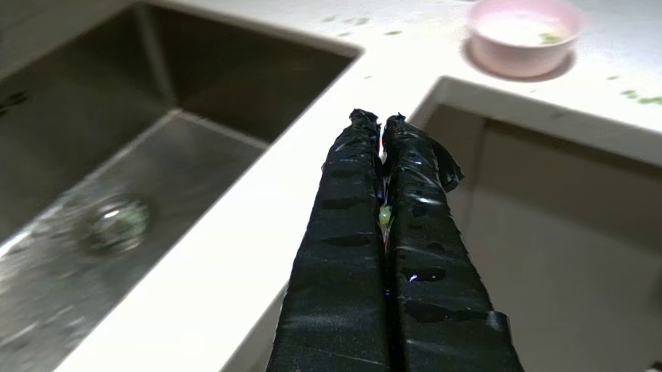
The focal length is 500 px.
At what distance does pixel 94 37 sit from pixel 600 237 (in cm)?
73.1

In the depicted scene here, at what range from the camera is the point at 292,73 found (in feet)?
2.232

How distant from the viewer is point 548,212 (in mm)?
618

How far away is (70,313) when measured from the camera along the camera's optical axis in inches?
24.31

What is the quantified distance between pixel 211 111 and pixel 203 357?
56.4 centimetres

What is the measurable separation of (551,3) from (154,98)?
2.032 ft

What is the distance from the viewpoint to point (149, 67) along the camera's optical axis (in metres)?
0.810

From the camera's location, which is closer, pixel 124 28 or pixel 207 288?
pixel 207 288

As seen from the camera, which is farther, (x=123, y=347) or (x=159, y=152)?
(x=159, y=152)

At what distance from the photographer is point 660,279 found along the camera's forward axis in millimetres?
602

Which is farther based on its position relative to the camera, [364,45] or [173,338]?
[364,45]

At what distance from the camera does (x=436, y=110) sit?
1.922 ft

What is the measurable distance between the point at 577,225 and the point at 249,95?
1.600 ft

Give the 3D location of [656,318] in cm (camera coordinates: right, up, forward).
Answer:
(42.6, -17.3, 65.0)

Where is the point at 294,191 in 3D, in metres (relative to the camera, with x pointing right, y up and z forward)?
(-0.032, -0.005, 0.431)

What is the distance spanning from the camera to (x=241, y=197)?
16.97 inches

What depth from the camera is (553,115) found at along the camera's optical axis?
20.13 inches
